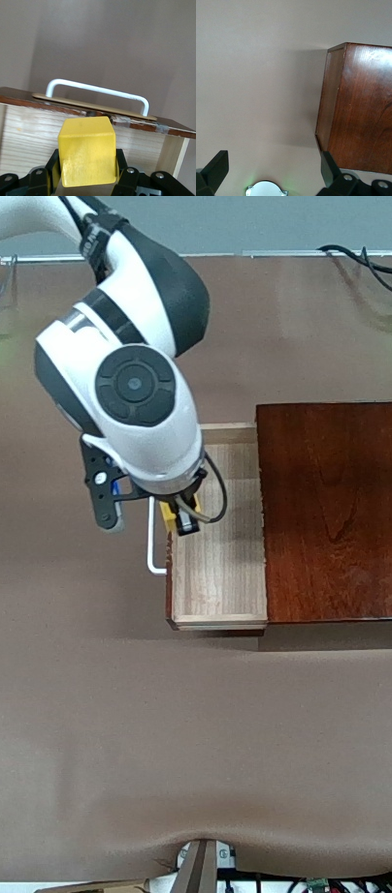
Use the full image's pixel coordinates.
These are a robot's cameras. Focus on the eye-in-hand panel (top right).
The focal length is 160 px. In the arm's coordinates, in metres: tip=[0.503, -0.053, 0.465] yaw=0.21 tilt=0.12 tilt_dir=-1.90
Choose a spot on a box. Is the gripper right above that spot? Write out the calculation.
Box: pixel (369, 110)
Where the gripper would land: (289, 93)
Offset right in the picture ~ 0.217 m
Offset up in the picture ~ -0.015 m
Picture right, in the arm's axes = (cos(yaw), sin(yaw)) = (cos(0.21), sin(0.21)) = (0.978, 0.208)
Picture up, in the arm's axes = (-sin(yaw), cos(yaw)) = (-0.208, 0.978)
Move = offset right * picture right + offset up * picture up = 0.217 * (0.978, 0.208) + (-0.015) * (-0.208, 0.978) = (0.215, 0.030) m
Goal = tip + move = (0.503, -0.053) + (0.215, 0.030) = (0.718, -0.023) m
Distance to move = sqrt(0.215**2 + 0.030**2) = 0.217 m
Lined up (within 0.02 m)? 0.217 >= 0.02, so no
